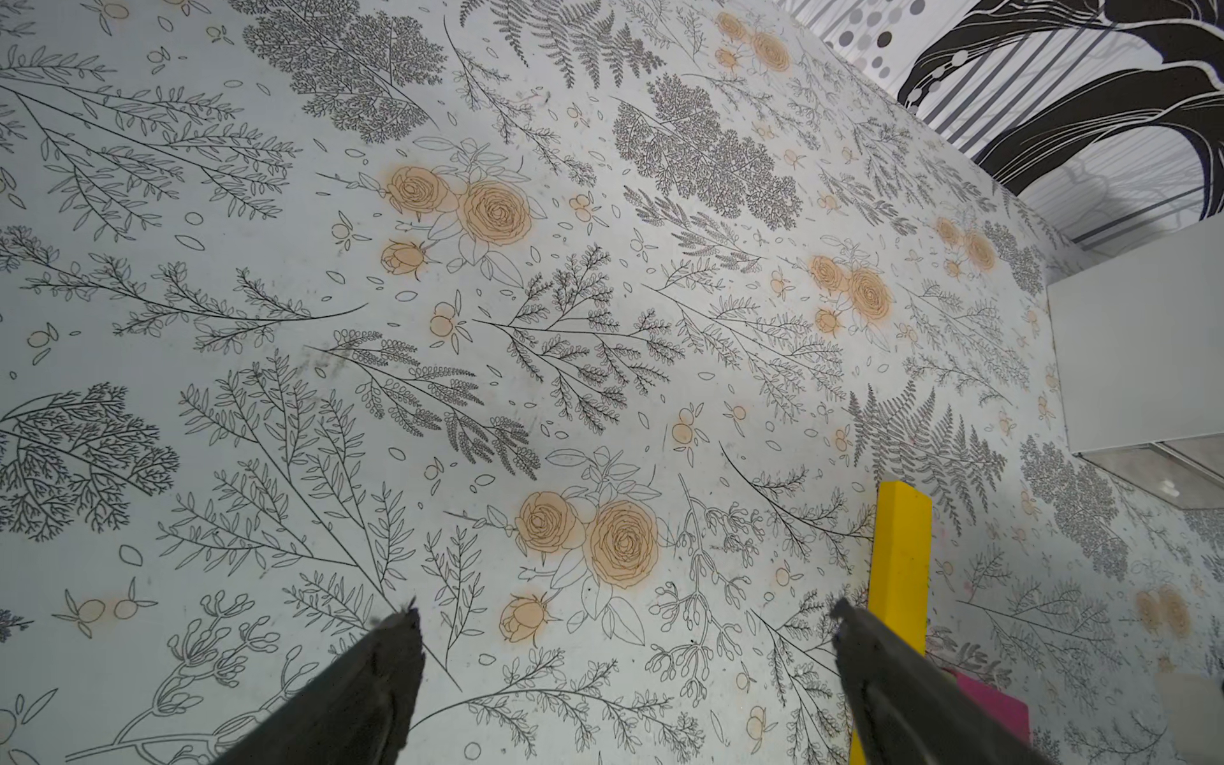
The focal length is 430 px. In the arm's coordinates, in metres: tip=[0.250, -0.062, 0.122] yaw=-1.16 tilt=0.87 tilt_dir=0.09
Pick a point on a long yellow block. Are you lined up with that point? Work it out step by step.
Long yellow block: at (899, 585)
Going straight down, the gripper lands at: (528, 584)
Gap right in the picture ≈ 0.212 m
Gap up in the picture ≈ -0.005 m
Picture right, in the arm's axes = (cos(yaw), sin(yaw)) = (cos(-1.16), sin(-1.16)) = (0.399, -0.917)
Picture up, in the arm's axes = (-sin(yaw), cos(yaw)) = (0.917, 0.399)
Move = gap right × picture right + gap up × picture up = 0.212 × (0.399, -0.917) + (-0.005) × (0.917, 0.399) = (0.080, -0.196) m
New position = tip + move = (0.250, -0.062) + (0.080, -0.196) = (0.330, -0.258) m
Distance to move = √(0.080² + (-0.196)²) = 0.212 m
Lined up (within 0.02 m)? 0.212 ≥ 0.02, so no
